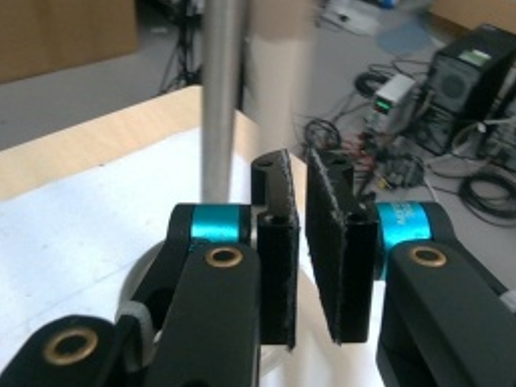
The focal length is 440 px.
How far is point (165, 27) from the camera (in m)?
2.098
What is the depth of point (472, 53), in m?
1.410
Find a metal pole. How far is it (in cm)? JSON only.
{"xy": [221, 17], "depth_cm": 19.5}
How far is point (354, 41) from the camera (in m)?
2.201
